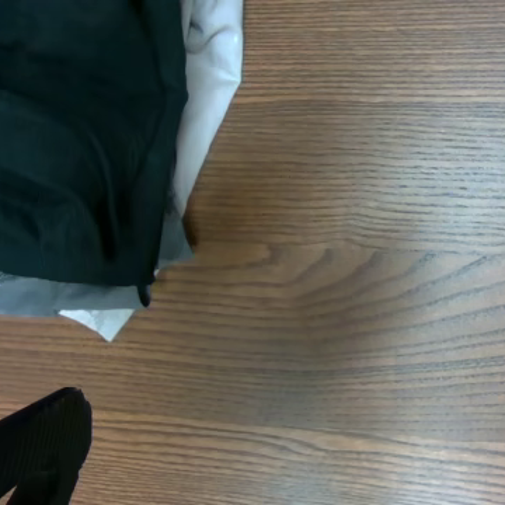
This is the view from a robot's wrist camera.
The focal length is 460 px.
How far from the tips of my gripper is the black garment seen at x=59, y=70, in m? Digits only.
0.182
